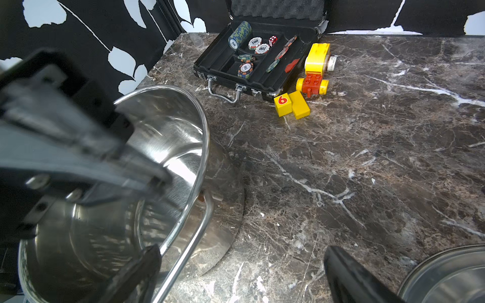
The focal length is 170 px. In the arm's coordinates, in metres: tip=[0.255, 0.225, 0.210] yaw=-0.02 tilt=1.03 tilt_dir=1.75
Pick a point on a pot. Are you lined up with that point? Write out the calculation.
Pot: pixel (181, 123)
Spot straight below the gripper: (282, 259)
Gap right in the picture ~ -0.135 m
Gap up in the picture ~ 0.188 m
Picture right, in the arm's axes = (cos(yaw), sin(yaw)) = (cos(-0.02), sin(-0.02)) = (1.000, -0.020)
Picture up, in the arm's axes = (-sin(yaw), cos(yaw)) = (0.020, 1.000)
Move = gap right * picture right + gap up * picture up = -0.135 * (1.000, -0.020) + 0.188 * (0.020, 1.000) = (-0.131, 0.191) m
New position = tip + move = (0.255, 0.225) + (-0.131, 0.191) = (0.124, 0.416) m
Length of the move = sqrt((-0.131)**2 + 0.191**2) = 0.232 m
Lined up (within 0.02 m)? 0.232 >= 0.02, so no
